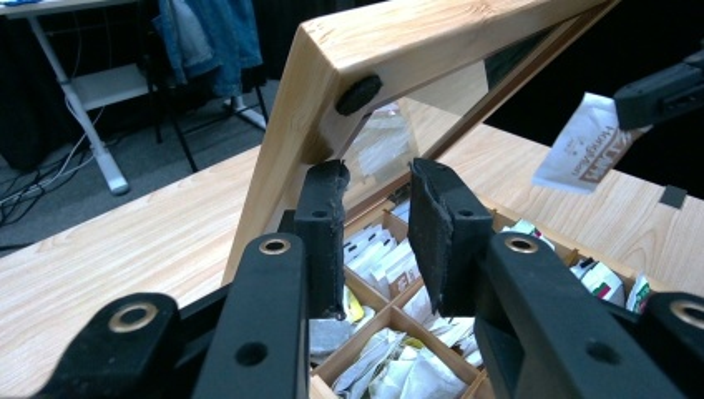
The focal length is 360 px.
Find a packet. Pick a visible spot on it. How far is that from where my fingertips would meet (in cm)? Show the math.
Where the fingertips would meet: pixel (384, 206), depth ≈ 11.2 cm
Packet: pixel (590, 145), depth ≈ 23.3 cm
Forward = object depth − fingertip depth = 23.3 − 11.2 = 12.1 cm
Right of the fingertips ≈ 14.5 cm
Down from the fingertips ≈ -3.7 cm
Distance = √(forward² + right² + down²) = √(12.1² + 14.5² + (-3.7)²) = 19.2 cm
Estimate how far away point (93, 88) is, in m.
1.69
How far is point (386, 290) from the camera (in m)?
0.27
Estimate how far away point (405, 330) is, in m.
0.24
